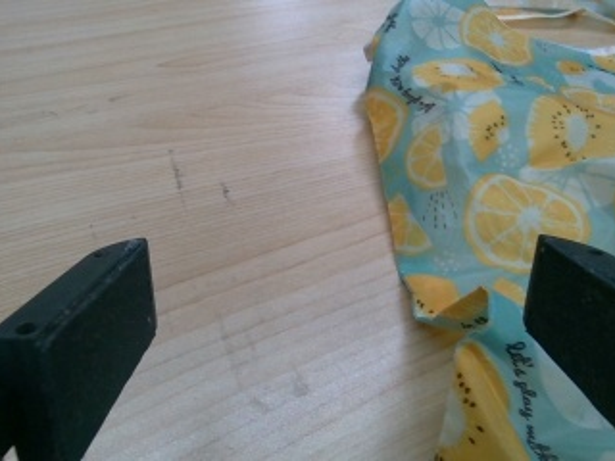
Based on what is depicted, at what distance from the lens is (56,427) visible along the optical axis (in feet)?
0.20

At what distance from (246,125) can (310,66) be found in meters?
0.07

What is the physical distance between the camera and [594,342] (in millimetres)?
78

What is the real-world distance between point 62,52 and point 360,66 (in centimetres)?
19.6

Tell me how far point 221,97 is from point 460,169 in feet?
0.48

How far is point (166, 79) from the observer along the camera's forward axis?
256 mm

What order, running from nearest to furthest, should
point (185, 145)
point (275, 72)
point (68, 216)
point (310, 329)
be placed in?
point (310, 329) → point (68, 216) → point (185, 145) → point (275, 72)

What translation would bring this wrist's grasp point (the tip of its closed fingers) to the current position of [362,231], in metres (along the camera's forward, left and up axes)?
(0.085, -0.019, 0.007)

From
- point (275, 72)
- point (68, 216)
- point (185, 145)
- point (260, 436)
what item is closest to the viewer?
point (260, 436)

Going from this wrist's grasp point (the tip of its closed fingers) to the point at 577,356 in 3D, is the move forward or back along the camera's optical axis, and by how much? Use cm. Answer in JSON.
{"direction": "back", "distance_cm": 3.2}

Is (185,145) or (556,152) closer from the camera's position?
(556,152)

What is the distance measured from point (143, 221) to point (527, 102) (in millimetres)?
185

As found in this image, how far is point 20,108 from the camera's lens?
0.760 ft

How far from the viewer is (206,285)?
0.17 meters

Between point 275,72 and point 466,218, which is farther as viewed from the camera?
point 275,72

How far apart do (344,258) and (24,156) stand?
0.17 meters

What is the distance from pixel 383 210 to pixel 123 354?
5.95 inches

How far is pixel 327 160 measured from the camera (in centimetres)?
22.6

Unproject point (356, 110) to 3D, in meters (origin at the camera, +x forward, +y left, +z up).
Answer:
(0.253, -0.029, 0.073)

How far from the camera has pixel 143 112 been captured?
0.24m

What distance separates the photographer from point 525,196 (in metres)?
0.18

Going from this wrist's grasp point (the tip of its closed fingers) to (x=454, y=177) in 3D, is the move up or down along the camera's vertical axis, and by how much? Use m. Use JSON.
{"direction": "up", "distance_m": 0.030}

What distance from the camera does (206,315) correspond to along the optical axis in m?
0.17

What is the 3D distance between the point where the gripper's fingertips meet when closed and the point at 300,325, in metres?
0.06

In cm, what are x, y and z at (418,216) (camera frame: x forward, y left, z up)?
(19.0, -5.0, 0.7)

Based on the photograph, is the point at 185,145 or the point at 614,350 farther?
the point at 185,145

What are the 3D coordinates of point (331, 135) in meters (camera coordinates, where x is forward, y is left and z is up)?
(0.238, -0.013, 0.054)
